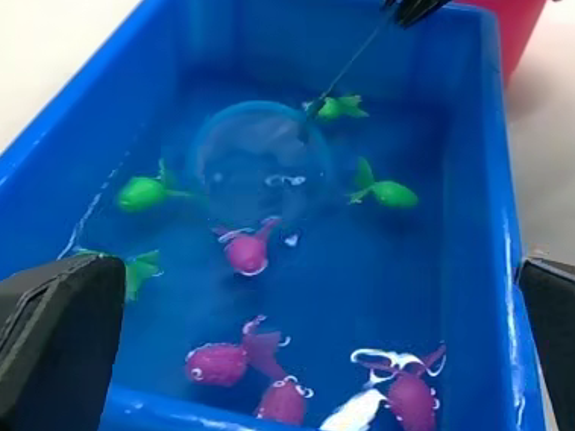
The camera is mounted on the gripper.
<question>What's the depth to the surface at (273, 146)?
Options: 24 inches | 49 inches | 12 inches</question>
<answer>12 inches</answer>
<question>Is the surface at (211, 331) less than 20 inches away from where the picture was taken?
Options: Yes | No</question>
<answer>Yes</answer>
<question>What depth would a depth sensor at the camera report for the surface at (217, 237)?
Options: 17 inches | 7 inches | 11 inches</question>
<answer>11 inches</answer>
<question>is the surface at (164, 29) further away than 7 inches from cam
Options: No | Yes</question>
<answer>Yes</answer>
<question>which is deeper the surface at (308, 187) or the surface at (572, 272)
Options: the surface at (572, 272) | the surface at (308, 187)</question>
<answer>the surface at (308, 187)</answer>
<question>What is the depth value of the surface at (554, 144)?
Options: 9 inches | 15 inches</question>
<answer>15 inches</answer>
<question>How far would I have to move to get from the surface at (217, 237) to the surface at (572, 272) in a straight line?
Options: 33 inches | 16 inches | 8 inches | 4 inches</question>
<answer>8 inches</answer>
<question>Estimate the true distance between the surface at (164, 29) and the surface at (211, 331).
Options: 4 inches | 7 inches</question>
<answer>7 inches</answer>
